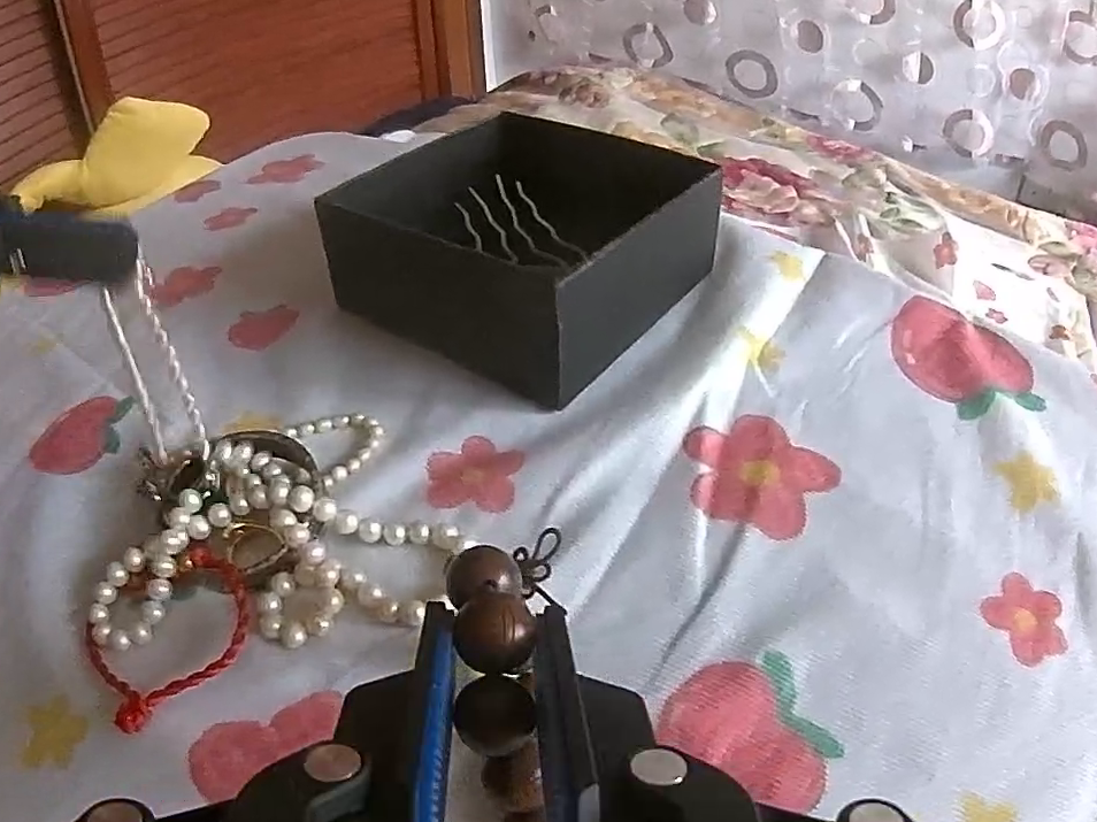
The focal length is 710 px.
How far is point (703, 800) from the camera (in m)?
0.072
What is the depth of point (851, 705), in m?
0.170
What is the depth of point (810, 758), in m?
0.161
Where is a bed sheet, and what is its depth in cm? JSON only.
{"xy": [999, 620], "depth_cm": 18.0}
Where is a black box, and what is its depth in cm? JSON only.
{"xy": [539, 323], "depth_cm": 23.7}
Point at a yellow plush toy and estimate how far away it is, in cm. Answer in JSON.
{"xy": [137, 158], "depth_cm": 64.5}
